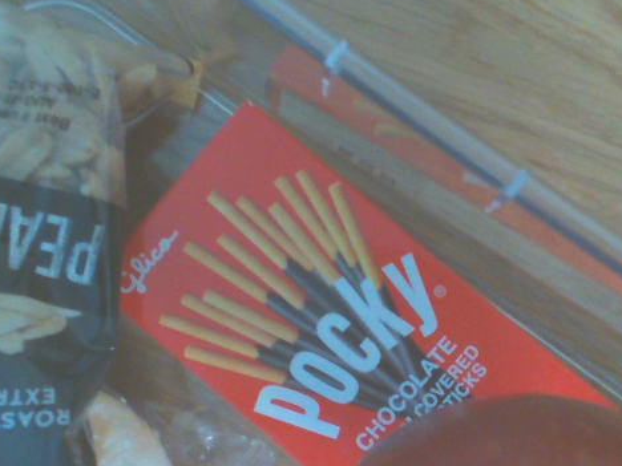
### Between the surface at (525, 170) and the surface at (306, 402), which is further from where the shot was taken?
The surface at (525, 170).

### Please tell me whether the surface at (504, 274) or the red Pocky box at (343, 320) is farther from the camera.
The surface at (504, 274).

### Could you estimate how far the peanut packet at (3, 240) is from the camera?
Around 21 centimetres.

